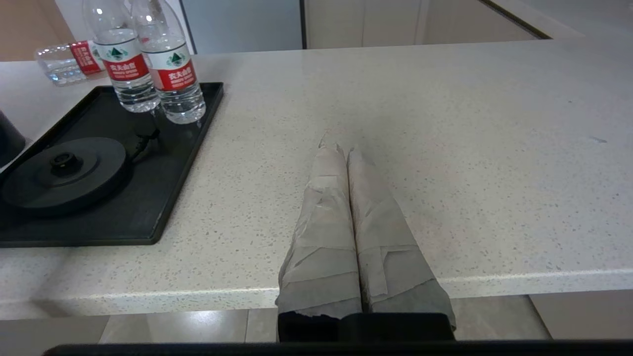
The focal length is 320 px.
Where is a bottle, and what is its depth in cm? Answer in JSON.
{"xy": [157, 23], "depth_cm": 41.3}
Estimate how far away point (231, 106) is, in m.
0.525
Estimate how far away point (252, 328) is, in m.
1.103
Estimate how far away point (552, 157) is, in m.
0.395
